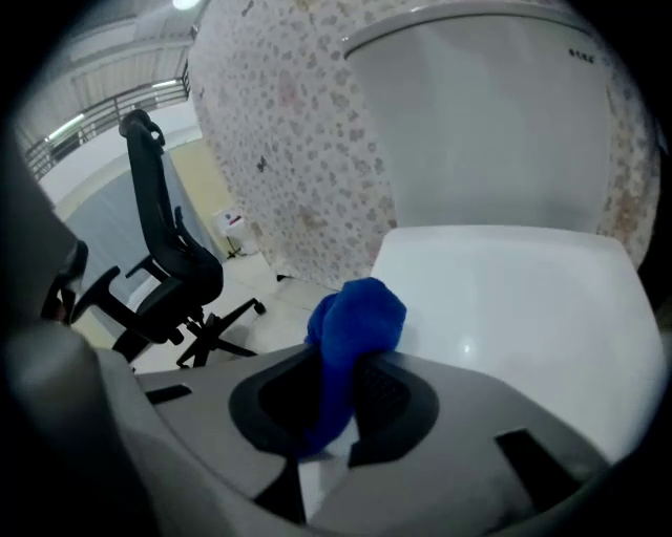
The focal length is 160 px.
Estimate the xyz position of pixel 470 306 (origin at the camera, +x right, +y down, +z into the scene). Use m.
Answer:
(0.115, 0.036, 0.111)

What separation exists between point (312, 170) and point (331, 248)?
33.2cm

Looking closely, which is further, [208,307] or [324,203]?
[208,307]

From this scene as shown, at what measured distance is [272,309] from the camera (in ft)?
2.820

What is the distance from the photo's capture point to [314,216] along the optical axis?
2.130ft

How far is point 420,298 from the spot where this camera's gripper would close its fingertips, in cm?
9.3

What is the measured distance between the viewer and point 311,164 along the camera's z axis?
498 millimetres

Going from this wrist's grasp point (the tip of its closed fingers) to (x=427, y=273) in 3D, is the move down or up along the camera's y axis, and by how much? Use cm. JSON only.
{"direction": "up", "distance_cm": 4.5}

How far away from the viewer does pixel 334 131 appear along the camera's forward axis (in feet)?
1.266

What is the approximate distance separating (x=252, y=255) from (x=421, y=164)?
74.19 inches

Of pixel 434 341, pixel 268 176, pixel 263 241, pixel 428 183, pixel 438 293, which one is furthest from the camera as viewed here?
pixel 263 241

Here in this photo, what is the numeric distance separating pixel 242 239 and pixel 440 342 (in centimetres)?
195.4

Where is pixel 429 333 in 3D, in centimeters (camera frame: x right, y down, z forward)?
(7.6, 5.6, 11.5)

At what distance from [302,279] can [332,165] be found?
697mm

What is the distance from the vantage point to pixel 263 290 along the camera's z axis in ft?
3.466

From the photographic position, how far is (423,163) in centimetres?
16.9

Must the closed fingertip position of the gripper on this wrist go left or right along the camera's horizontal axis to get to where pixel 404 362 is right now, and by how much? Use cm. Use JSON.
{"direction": "right", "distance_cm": 4.3}

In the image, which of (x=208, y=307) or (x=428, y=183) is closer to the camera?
(x=428, y=183)

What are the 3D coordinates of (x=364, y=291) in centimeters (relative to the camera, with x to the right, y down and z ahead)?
(1.8, 1.7, 10.3)

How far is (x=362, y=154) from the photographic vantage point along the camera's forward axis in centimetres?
39.4

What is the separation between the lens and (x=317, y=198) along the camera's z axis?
1.913 ft

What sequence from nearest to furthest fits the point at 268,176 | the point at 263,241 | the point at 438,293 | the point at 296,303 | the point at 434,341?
the point at 434,341 < the point at 438,293 < the point at 268,176 < the point at 296,303 < the point at 263,241

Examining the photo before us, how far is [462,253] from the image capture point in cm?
14.3

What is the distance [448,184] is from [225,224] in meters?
2.210

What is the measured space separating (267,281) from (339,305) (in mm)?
1157

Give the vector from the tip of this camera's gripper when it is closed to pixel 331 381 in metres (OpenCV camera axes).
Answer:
(0.003, 0.019, -0.020)

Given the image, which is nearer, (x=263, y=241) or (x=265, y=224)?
(x=265, y=224)
